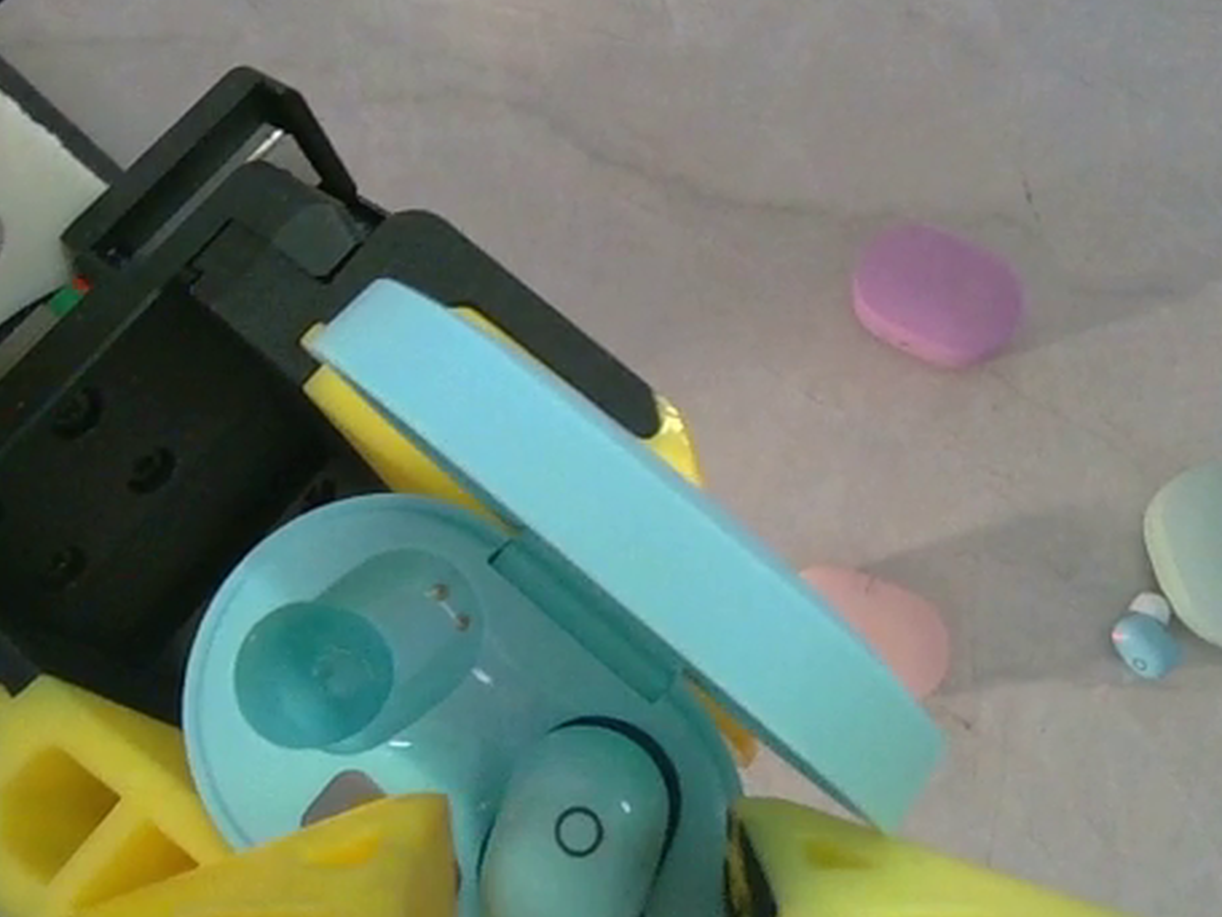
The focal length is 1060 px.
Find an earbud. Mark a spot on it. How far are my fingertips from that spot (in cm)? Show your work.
Where the fingertips would meet: at (591, 851), depth: about 9.3 cm
Earbud: at (1142, 639), depth: about 34.0 cm
Forward = object depth - fingertip depth = 34.0 - 9.3 = 24.7 cm
Right of the fingertips: about 18.3 cm
Down from the fingertips: about 2.5 cm
Total distance = sqrt(forward^2 + right^2 + down^2) = sqrt(24.7^2 + 18.3^2 + 2.5^2) = 30.8 cm
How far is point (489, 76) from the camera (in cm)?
45.4
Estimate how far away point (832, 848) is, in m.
0.079
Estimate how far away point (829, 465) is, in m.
0.385
